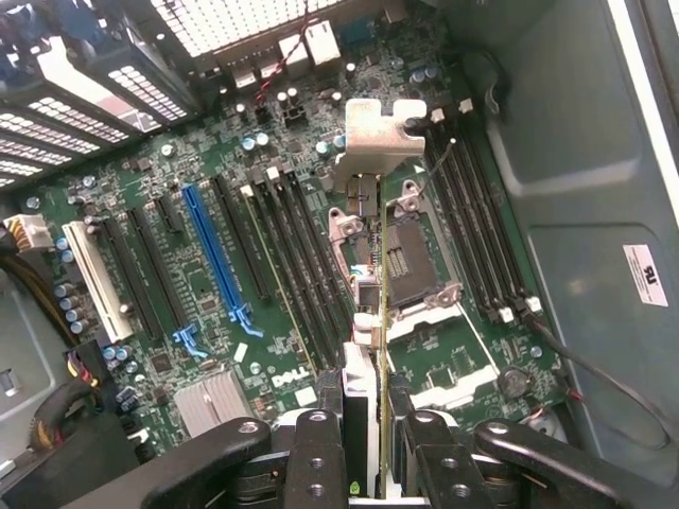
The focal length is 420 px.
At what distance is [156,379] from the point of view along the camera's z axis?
0.299 meters

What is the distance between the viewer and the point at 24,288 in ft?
0.901

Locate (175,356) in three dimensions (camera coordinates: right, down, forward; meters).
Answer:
(-0.116, 0.070, 0.298)

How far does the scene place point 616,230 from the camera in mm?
203

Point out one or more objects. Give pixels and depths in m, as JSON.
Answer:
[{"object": "motherboard", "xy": [317, 160], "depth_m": 0.292}]

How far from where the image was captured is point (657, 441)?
226 mm

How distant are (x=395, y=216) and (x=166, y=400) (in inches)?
8.26

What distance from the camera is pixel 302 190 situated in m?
0.292

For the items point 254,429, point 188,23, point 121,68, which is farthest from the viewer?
point 188,23

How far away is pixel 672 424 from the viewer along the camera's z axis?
0.210m

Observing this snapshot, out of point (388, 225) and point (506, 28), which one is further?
point (388, 225)

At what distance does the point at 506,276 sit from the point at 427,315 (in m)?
0.065

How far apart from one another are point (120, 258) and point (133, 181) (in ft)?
0.177

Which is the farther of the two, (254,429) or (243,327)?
(243,327)

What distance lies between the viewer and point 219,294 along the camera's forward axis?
0.971ft

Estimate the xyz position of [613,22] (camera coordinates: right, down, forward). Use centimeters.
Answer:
(9.8, -8.4, 14.7)

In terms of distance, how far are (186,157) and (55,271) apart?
0.123m

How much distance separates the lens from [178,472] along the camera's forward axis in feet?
0.277
